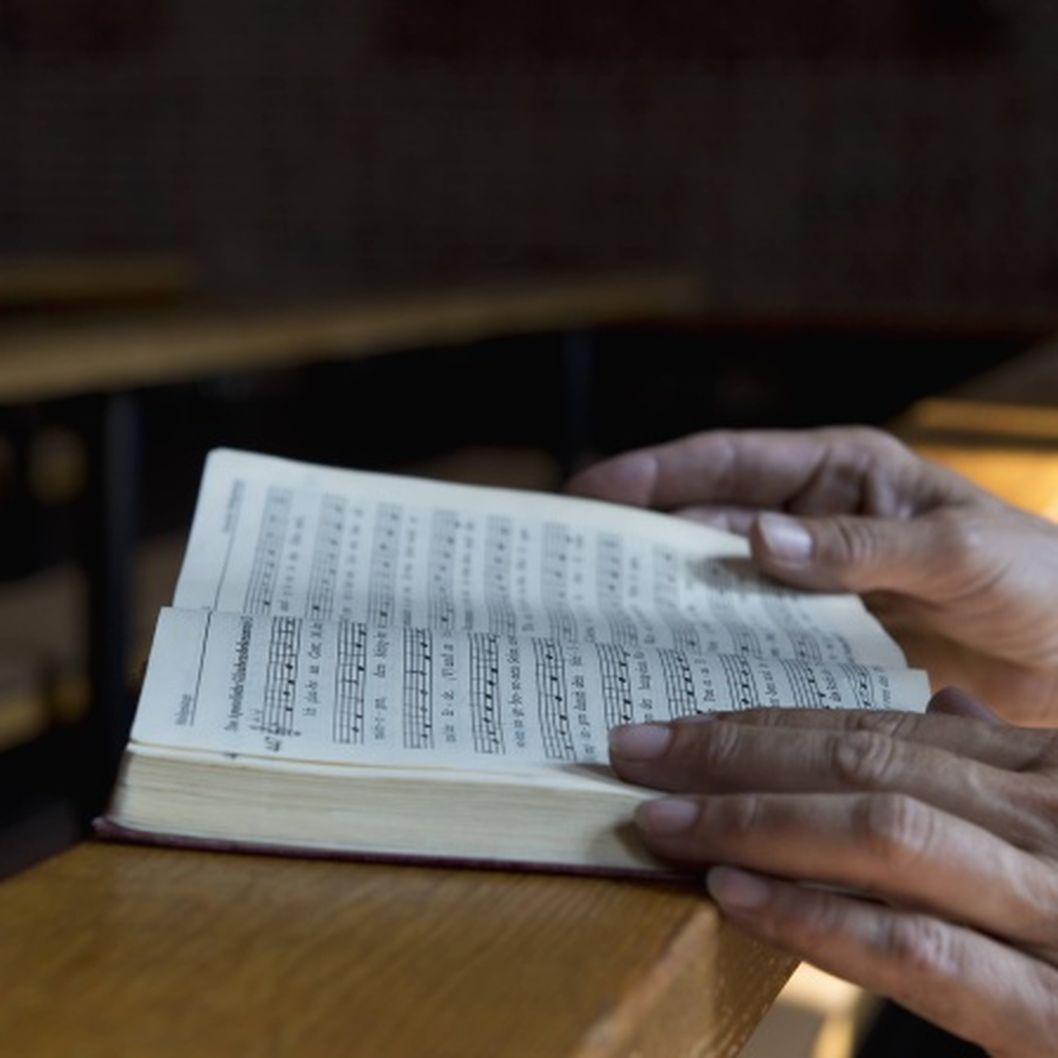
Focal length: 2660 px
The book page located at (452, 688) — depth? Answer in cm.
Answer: I'd say 55.5 centimetres.
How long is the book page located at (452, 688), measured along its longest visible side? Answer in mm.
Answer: My estimate is 162 millimetres.
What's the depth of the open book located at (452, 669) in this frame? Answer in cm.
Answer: 56.4 centimetres, roughly.
